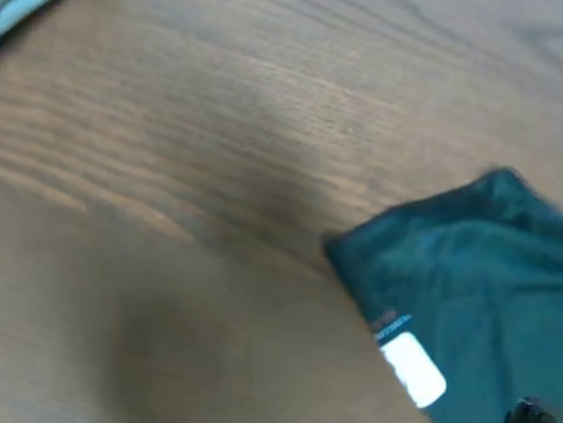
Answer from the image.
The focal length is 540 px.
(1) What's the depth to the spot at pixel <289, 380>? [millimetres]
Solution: 277
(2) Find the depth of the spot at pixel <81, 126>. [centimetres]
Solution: 31.7
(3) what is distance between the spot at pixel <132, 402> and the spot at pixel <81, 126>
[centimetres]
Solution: 16.2
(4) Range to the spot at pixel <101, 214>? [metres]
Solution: 0.294
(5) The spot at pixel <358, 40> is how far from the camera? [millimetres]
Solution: 399
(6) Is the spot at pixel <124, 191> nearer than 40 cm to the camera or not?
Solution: yes
